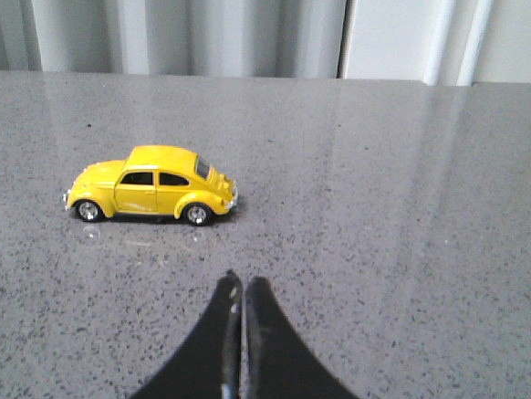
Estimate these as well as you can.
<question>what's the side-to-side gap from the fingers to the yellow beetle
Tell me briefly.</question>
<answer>I'd say 1.9 in to the left.</answer>
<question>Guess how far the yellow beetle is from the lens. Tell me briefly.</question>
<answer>Looks like 11.0 in.</answer>
